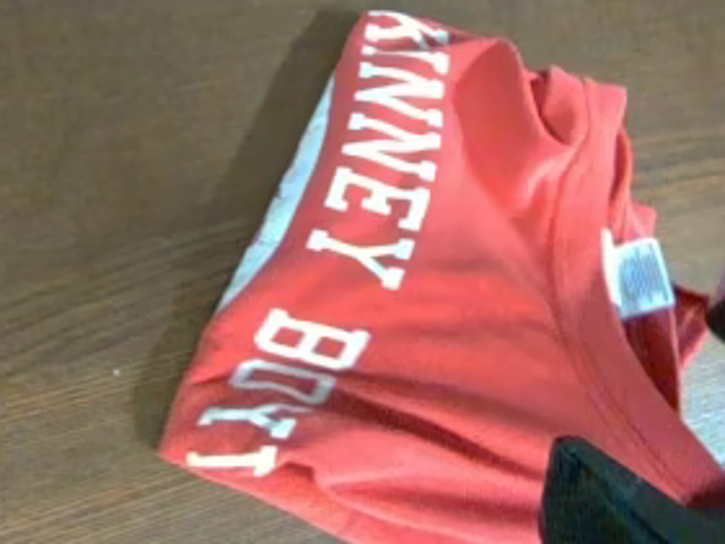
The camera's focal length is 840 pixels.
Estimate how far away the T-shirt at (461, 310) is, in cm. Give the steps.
True size ≈ 18.7 cm
Opposite edges: (268, 215), (679, 418)
Size in the image = √((679 − 268)² + (418 − 215)²) = 458 px
Depth = focal length × true size ÷ size in the image = 840 × 18.7 ÷ 458 = 34.3 cm
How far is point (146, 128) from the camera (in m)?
0.387
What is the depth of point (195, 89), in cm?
39.8
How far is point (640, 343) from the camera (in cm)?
37.2
